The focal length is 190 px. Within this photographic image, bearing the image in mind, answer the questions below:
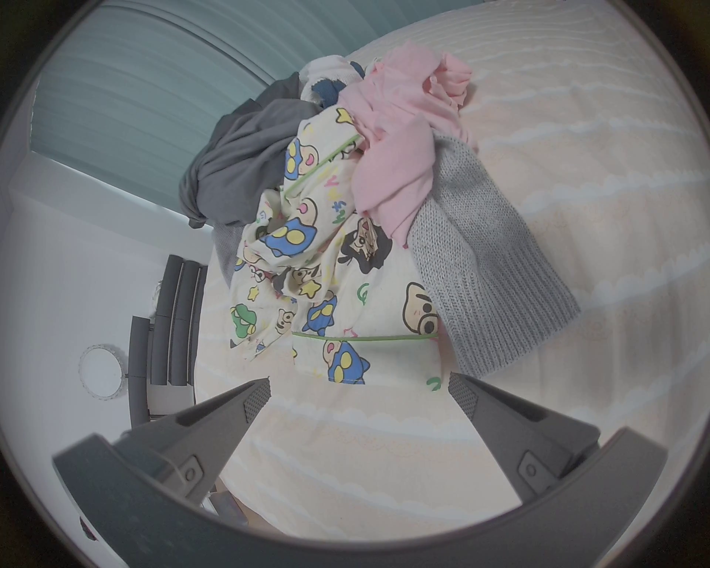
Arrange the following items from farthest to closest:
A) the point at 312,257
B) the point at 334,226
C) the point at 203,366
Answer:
1. the point at 203,366
2. the point at 312,257
3. the point at 334,226

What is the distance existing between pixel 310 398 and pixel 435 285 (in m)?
0.168

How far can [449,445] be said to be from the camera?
0.102m

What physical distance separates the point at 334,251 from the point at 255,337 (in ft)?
0.605

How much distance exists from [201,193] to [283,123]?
121 mm

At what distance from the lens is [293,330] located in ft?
0.659

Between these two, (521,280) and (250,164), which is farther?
(250,164)

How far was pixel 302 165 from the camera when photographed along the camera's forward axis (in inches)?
5.98

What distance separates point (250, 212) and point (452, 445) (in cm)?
27.5

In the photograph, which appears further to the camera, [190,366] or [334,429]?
[190,366]

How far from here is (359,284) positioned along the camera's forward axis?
0.182 metres

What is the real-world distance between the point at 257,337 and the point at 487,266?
0.287 meters

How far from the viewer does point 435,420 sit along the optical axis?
114 mm

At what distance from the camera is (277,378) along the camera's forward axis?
0.715ft

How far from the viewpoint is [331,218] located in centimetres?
15.0

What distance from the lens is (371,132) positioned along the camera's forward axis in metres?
0.130

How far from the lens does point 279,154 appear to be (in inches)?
6.34

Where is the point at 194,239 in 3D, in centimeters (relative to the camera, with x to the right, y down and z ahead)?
(-170.4, -48.0, 163.8)

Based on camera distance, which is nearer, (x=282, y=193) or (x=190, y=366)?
(x=282, y=193)

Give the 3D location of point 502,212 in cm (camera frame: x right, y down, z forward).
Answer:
(11.2, -5.4, 11.8)

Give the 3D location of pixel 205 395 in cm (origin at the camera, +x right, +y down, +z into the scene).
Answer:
(-38.7, 28.7, 37.1)

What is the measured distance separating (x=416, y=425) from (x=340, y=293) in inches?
5.33

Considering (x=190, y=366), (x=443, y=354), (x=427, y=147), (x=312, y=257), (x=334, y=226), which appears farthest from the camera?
(x=190, y=366)
